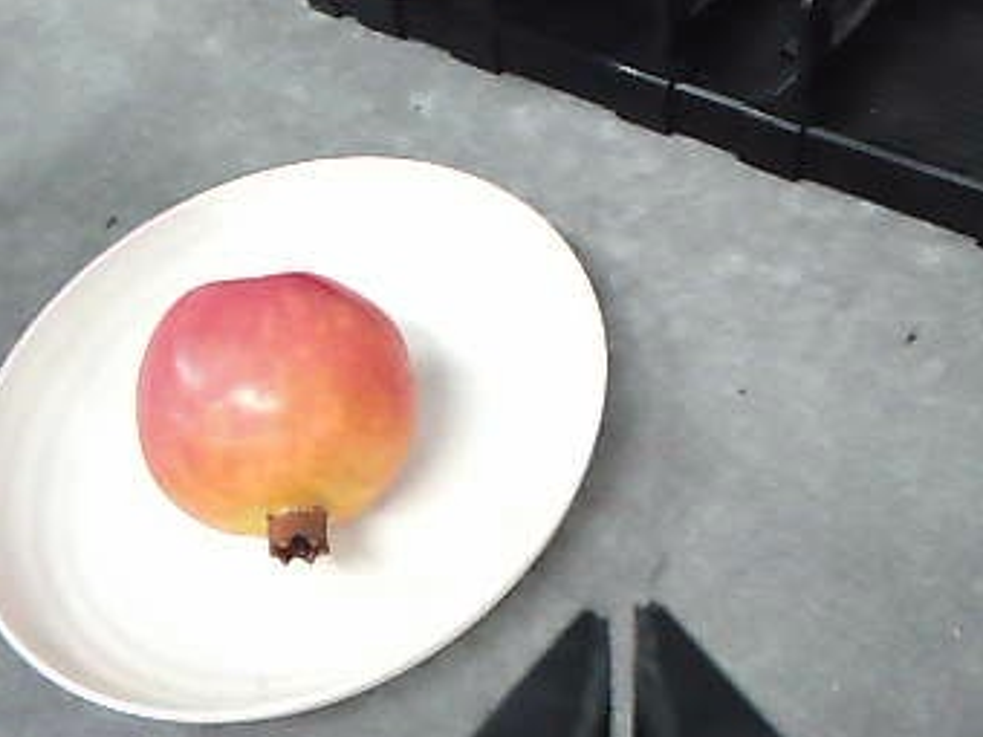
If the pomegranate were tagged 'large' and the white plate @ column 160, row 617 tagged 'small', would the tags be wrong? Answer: yes
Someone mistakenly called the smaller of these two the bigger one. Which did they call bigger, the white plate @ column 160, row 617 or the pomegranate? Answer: the pomegranate
